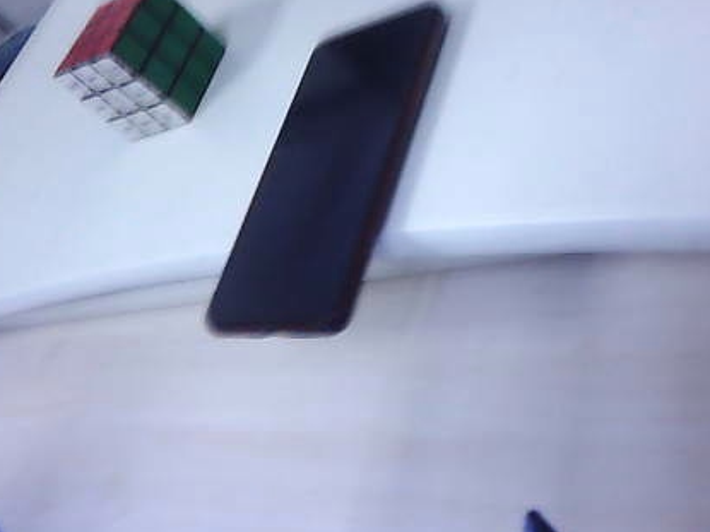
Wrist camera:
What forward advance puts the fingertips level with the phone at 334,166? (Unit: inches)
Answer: For the fingertips to be even with the phone at 334,166, the arm must advance 8.3 in.
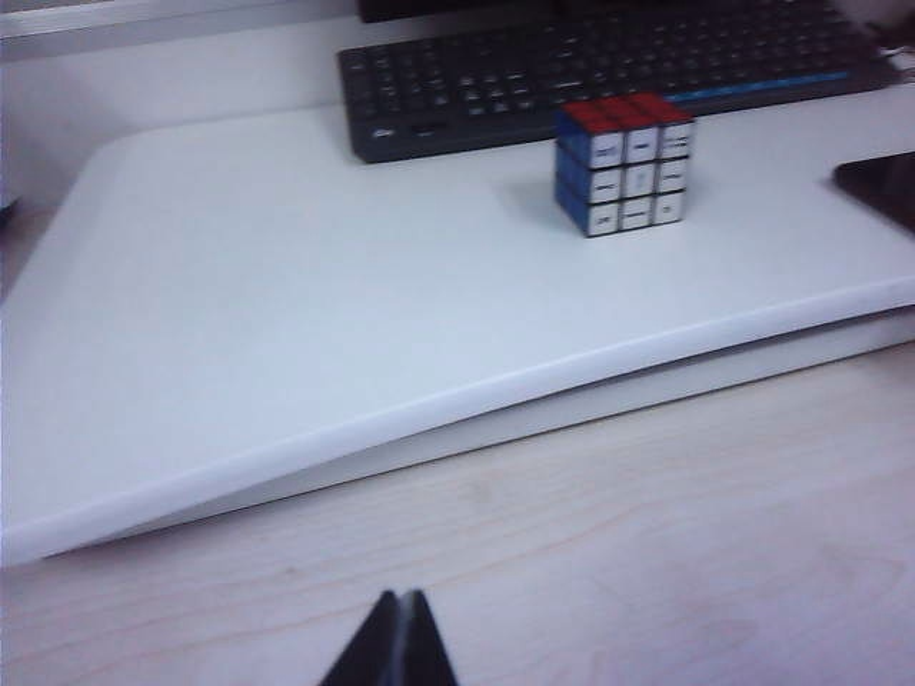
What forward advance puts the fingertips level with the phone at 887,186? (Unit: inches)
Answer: For the fingertips to be even with the phone at 887,186, the arm must advance 11.5 in.
